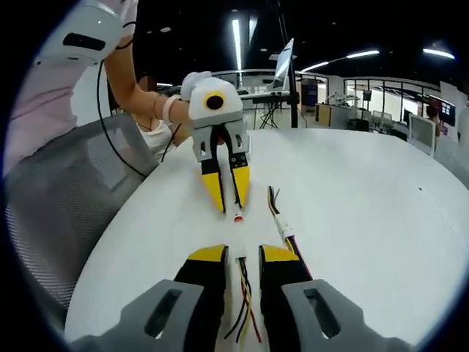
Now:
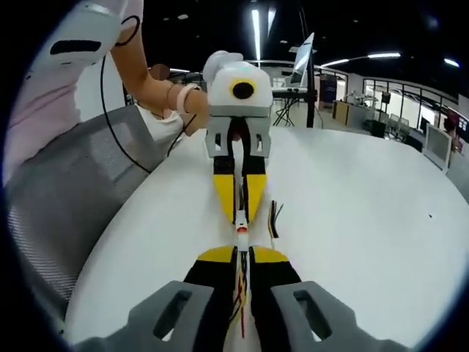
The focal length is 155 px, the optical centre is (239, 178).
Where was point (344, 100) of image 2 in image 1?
[326, 102]
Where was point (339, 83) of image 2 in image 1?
[320, 87]
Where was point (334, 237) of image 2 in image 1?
[331, 213]
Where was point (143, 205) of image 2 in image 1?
[142, 206]
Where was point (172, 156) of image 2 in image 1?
[166, 161]
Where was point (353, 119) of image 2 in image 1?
[336, 119]
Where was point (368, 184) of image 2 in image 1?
[356, 169]
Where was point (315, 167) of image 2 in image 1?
[303, 160]
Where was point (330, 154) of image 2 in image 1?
[316, 148]
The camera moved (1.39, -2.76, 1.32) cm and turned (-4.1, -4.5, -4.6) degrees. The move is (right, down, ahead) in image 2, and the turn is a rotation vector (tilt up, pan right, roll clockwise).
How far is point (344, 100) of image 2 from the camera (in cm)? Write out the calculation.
Match in image 1: (326, 102)
Lens distortion: too large to triangulate
Estimated depth ≈ 442.7 cm
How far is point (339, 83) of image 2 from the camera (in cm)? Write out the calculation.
Match in image 1: (320, 87)
Lens distortion: too large to triangulate
Estimated depth ≈ 448.4 cm
